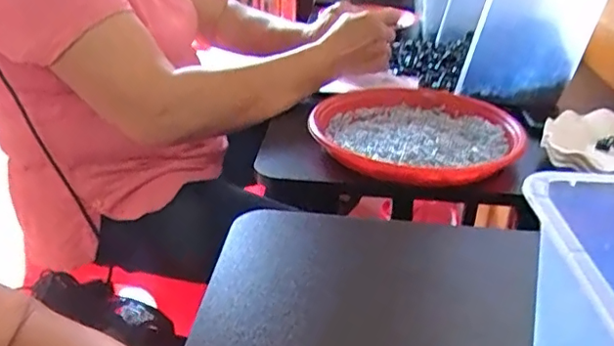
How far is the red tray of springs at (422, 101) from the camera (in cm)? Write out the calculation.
Opposite edges: (310, 134), (527, 134)
Real size ≈ 25.4 cm
Size in pixels = 527 - 310 = 217 px
Focal length ≈ 580 px
Distance from the camera = focal length × real size / size in pixels = 580 × 25.4 / 217 = 67.9 cm
